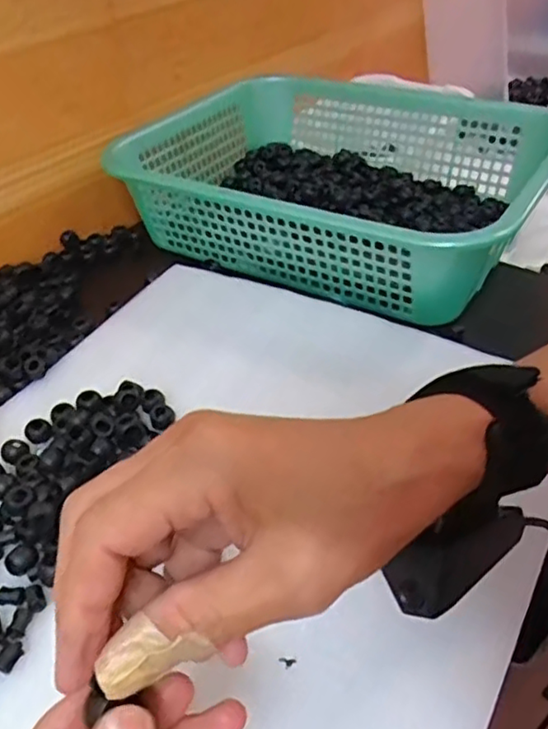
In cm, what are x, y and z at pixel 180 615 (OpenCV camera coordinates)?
(-2.7, 7.4, 18.4)

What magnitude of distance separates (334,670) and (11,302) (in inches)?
16.41

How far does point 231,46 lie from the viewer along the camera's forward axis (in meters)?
1.308

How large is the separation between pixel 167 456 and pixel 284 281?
393 millimetres

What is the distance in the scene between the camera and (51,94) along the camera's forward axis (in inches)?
24.21

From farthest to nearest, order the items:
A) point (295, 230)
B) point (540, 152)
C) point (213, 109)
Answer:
point (213, 109)
point (540, 152)
point (295, 230)

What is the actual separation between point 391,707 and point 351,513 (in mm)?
146

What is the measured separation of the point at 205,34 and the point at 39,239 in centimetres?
85.5

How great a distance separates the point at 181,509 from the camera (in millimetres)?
182

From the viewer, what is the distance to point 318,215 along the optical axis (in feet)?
1.519

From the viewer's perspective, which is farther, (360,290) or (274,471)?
(360,290)

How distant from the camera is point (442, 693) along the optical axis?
281mm

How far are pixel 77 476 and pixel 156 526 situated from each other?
0.212 m

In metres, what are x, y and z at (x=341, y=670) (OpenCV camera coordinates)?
(0.031, 0.143, 0.289)

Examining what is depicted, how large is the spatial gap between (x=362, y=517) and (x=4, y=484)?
0.920 ft

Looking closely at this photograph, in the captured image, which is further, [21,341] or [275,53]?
[275,53]

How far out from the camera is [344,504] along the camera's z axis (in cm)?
18.9

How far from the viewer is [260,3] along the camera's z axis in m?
1.184

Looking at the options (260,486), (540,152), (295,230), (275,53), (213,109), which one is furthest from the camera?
(275,53)

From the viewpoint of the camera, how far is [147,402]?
0.438m

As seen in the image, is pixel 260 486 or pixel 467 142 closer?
pixel 260 486

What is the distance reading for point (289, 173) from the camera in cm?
69.3

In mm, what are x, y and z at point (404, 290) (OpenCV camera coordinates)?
(102, -58, 487)
